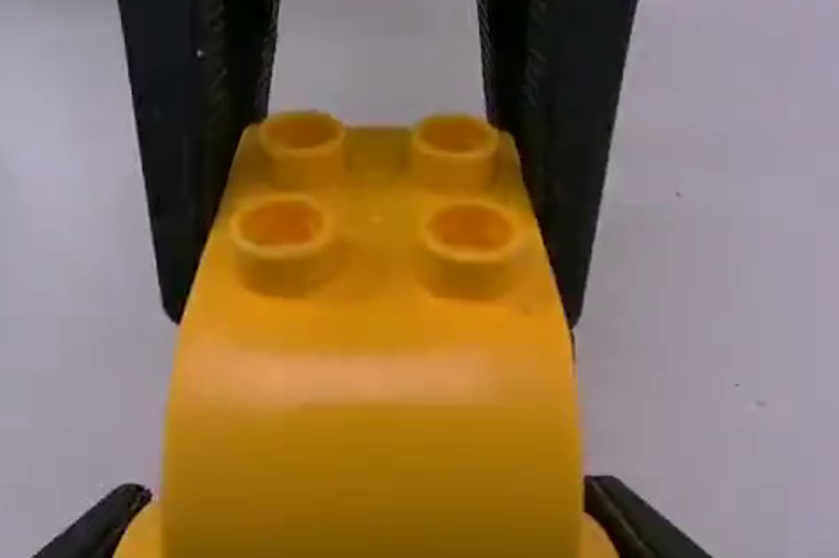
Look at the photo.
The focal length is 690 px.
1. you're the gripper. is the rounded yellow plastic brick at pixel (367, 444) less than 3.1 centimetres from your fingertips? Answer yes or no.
no
